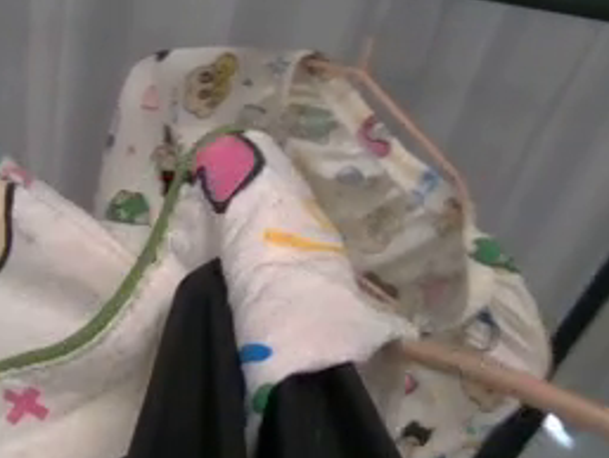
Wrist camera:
The point at (577, 117) is how far from the camera? (Unit: cm)
139.2
What's the camera depth reading for the point at (607, 186)? (Unit: cm)
149.6
Checking: how far is the point at (470, 302) from my camera right now? (Unit: cm)
50.3
In terms of distance from the camera, by what margin does the point at (22, 20) exceed the point at (439, 219)? (Unit: cm)
56.8
between the point at (60, 27) and the point at (458, 290) which is further from camera
point at (60, 27)
